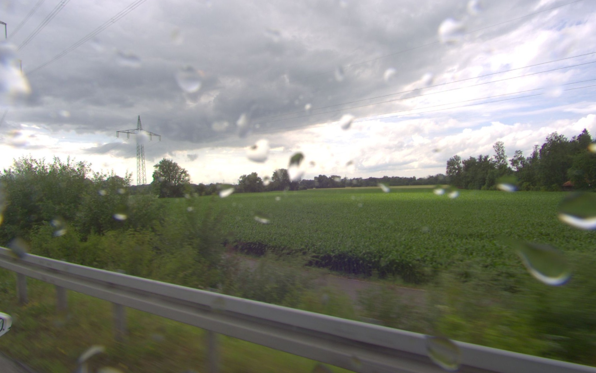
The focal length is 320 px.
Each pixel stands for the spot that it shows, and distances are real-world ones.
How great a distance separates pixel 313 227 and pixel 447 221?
620 inches

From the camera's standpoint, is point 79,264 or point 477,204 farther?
point 477,204

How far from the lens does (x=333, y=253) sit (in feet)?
74.7

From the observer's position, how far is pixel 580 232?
91.0 feet

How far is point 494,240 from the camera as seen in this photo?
1053 inches

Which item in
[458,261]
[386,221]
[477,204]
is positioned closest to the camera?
[458,261]

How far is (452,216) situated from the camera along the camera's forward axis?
134ft

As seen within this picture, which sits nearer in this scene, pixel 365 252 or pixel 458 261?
pixel 458 261

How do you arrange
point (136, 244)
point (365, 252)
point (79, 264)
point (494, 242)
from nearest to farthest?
point (136, 244)
point (79, 264)
point (365, 252)
point (494, 242)

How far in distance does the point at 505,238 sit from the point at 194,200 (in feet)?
84.2

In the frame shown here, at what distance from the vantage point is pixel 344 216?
46.1 meters

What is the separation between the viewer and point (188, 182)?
34.3 ft

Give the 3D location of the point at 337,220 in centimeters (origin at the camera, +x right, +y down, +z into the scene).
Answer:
(524, 438, 4310)

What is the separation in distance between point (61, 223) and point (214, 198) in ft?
22.7

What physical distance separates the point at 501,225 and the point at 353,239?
16744 millimetres

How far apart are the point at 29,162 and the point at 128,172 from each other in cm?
569

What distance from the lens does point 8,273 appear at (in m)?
5.10

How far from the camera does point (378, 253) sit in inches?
835

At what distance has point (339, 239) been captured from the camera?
86.8ft

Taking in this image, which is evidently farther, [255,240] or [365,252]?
[255,240]

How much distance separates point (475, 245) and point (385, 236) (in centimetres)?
684

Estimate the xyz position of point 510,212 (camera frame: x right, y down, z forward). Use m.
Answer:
(29.32, 3.50, 44.50)

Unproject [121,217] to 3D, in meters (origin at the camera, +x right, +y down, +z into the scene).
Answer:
(-7.60, 1.27, 13.81)
